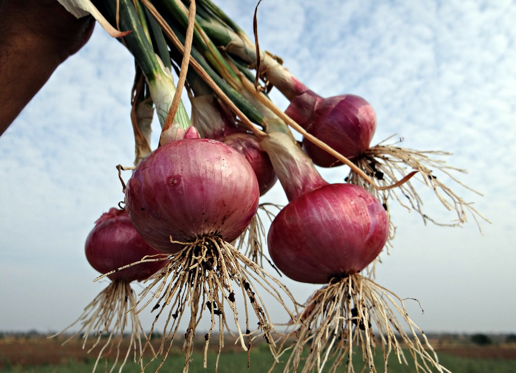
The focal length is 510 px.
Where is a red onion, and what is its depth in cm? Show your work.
Location: (321, 220)
Opposite edges: (267, 138), (355, 272)
Span in pixels = √((355 − 267)² + (272 − 138)²) = 160 px
Physical span ≈ 9.3 cm
Distance from the camera = focal length × physical span ÷ span in pixels = 510 × 9.3 ÷ 160 = 29.6 cm
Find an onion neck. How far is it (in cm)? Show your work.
Location: (291, 165)
Opposite edges: (269, 132), (309, 191)
Span in pixels = √((309 − 269)² + (191 − 132)²) = 71 px
Physical span ≈ 4.7 cm
Distance from the camera = focal length × physical span ÷ span in pixels = 510 × 4.7 ÷ 71 = 33.8 cm
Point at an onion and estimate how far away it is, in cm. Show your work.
Location: (191, 193)
Opposite edges: (126, 207), (256, 181)
Span in pixels = √((256 − 126)² + (207 − 181)²) = 133 px
Physical span ≈ 6.7 cm
Distance from the camera = focal length × physical span ÷ span in pixels = 510 × 6.7 ÷ 133 = 25.7 cm
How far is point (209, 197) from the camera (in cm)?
25.3
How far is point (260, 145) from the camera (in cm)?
34.6
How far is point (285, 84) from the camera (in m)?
0.408
